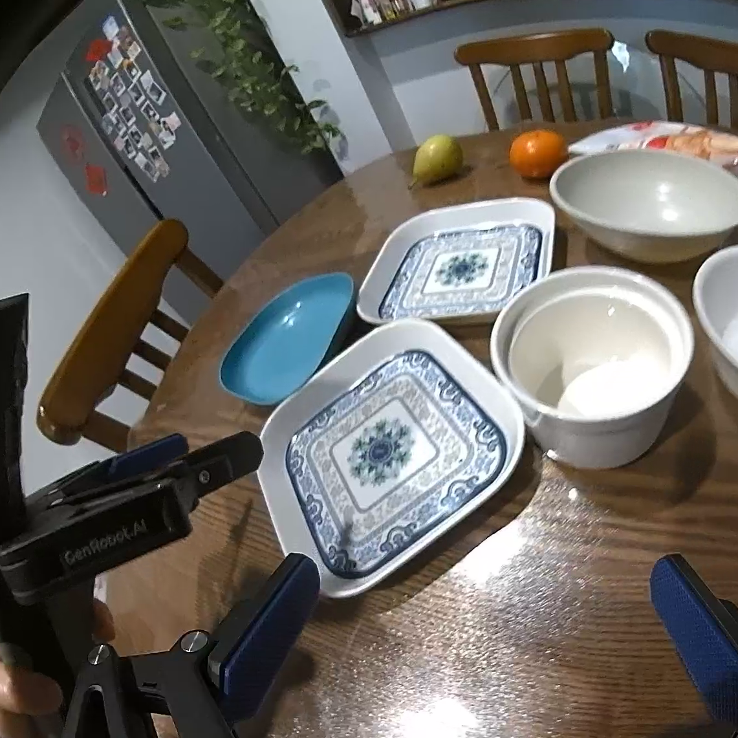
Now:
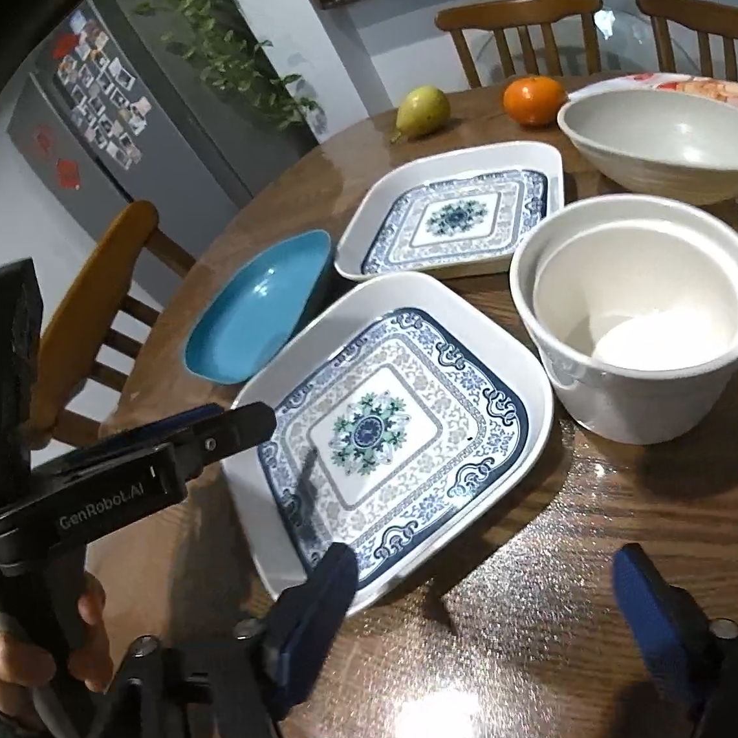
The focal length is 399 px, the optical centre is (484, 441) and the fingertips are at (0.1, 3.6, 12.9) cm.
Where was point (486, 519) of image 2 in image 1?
[468, 523]
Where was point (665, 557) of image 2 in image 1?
[612, 561]
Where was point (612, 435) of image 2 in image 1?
[573, 461]
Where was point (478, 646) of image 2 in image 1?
[458, 623]
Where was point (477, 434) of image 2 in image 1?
[467, 457]
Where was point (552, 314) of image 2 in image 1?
[527, 365]
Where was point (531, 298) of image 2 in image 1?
[507, 355]
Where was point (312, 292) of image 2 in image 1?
[337, 329]
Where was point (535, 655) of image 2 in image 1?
[503, 632]
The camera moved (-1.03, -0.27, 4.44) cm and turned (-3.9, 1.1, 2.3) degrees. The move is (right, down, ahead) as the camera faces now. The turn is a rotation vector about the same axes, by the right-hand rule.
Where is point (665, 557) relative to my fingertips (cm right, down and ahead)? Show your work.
Same point in image 1: (612, 561)
Lens distortion: too large to triangulate
Depth ≈ 13.4 cm
Right of the camera ≈ 6.8 cm
Down from the camera ≈ 4.4 cm
Offset = (right, down, depth) − fingertips = (6.8, 4.4, 13.4) − (0.1, 3.6, 12.9) = (6.7, 0.8, 0.5) cm
Between the fingers? no
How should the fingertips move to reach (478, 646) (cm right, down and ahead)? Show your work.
Same point in image 1: (458, 623)
Lens distortion: large, but it has little effect on this depth
Without the rotation = (458, 623) rotated by (3.9, -1.1, -2.3) degrees = (458, 592)
Parallax in y = 592 − 646 = -54 px
Pixels from centre = 592 − 441 = 151 px
Depth = (focal length × move down − pixels from centre × move ahead) ÷ parallax = (399 × (-0.27) − 151 × 4.44) ÷ (-54) = (-107.73 − 670.44) ÷ (-54) = -778.17 ÷ (-54) = 14.4 cm
Right of the camera ≈ -0.2 cm
Down from the camera ≈ 8.2 cm
Offset = (right, down, depth) − fingertips = (-0.2, 8.2, 14.4) − (0.1, 3.6, 12.9) = (-0.3, 4.6, 1.5) cm
Between the fingers? no
